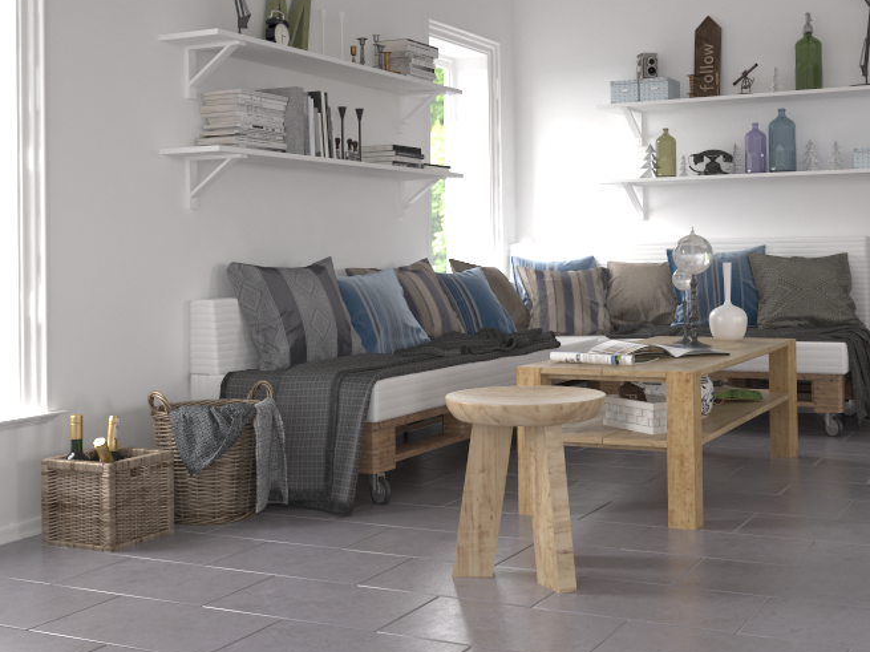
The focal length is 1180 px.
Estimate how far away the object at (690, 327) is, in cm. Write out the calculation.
Edge pixels: (682, 268), (692, 346)
Physical span ≈ 32.0 cm
Span in pixels = √((692 − 682)² + (346 − 268)²) = 79 px
Distance = focal length × physical span / span in pixels = 1180 × 32.0 / 79 = 478.0 cm
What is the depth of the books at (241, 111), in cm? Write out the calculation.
Edge pixels: (200, 108), (283, 114)
Physical span ≈ 32.2 cm
Span in pixels = √((283 − 200)² + (114 − 108)²) = 83 px
Distance = focal length × physical span / span in pixels = 1180 × 32.2 / 83 = 457.8 cm
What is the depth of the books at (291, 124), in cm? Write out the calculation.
Edge pixels: (287, 87), (288, 152)
Physical span ≈ 26.0 cm
Span in pixels = √((288 − 287)² + (152 − 87)²) = 65 px
Distance = focal length × physical span / span in pixels = 1180 × 26.0 / 65 = 472.0 cm
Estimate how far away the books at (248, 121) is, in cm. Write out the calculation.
Edge pixels: (204, 120), (283, 122)
Physical span ≈ 30.5 cm
Span in pixels = √((283 − 204)² + (122 − 120)²) = 79 px
Distance = focal length × physical span / span in pixels = 1180 × 30.5 / 79 = 455.6 cm
